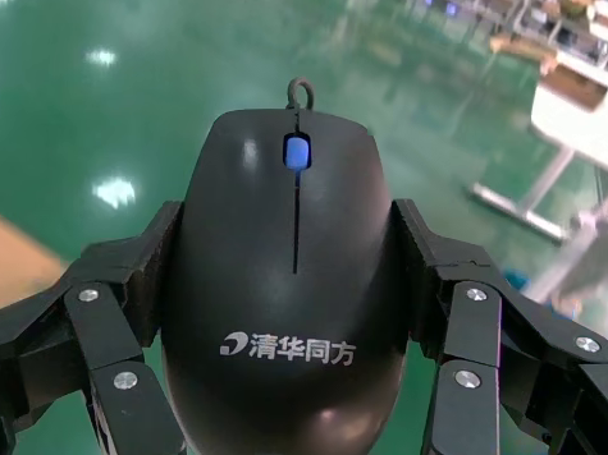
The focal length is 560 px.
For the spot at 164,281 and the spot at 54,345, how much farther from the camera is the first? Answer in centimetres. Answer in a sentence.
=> It's 3.6 centimeters farther away.
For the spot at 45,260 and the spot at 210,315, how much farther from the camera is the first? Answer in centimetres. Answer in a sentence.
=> It's 33.6 centimeters farther away.
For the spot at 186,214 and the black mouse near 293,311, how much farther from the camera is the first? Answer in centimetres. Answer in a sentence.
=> It's 2.1 centimeters farther away.
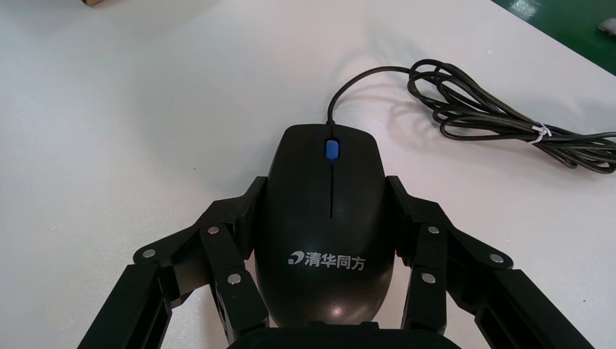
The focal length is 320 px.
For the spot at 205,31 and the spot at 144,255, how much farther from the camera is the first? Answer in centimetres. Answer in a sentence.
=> It's 12.9 centimeters farther away.
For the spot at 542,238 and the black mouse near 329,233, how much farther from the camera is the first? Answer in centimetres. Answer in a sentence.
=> It's 5.4 centimeters farther away.
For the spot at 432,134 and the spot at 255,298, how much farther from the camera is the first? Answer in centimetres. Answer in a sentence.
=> It's 12.7 centimeters farther away.
